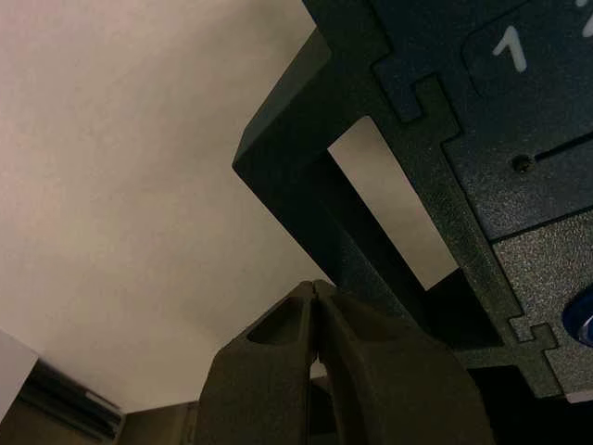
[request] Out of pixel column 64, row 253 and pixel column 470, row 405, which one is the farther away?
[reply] pixel column 64, row 253
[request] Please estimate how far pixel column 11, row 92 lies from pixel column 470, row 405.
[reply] roughly 230 millimeters
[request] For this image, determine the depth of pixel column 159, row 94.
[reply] roughly 188 millimeters
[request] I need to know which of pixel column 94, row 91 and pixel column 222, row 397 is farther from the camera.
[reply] pixel column 94, row 91
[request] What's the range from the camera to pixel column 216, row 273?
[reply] roughly 271 millimeters
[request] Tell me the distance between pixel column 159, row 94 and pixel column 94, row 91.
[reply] roughly 32 millimeters
